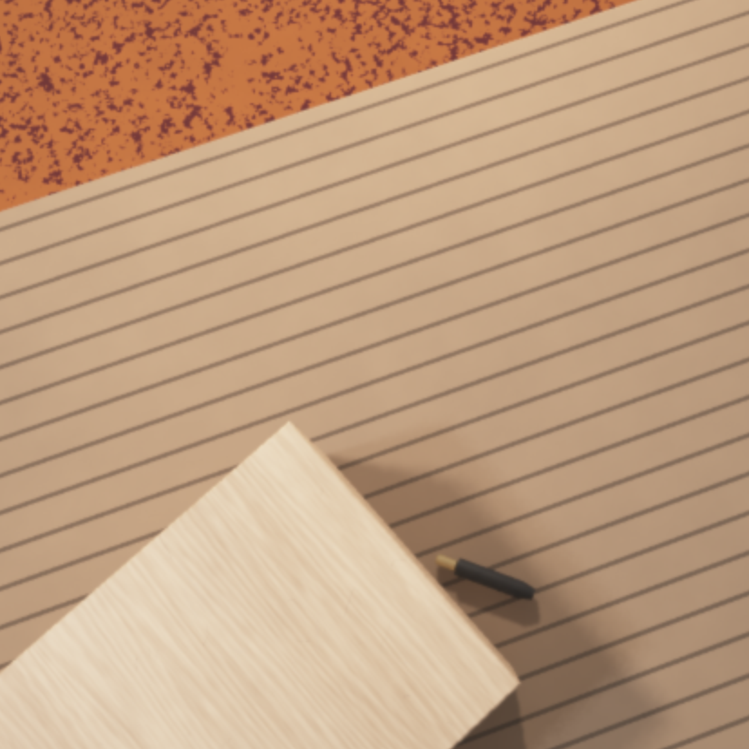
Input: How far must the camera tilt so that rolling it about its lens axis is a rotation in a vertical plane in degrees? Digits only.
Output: 77
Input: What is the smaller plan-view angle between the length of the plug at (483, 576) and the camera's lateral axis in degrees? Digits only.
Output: 21
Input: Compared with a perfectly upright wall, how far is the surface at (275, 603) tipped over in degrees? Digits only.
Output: 90
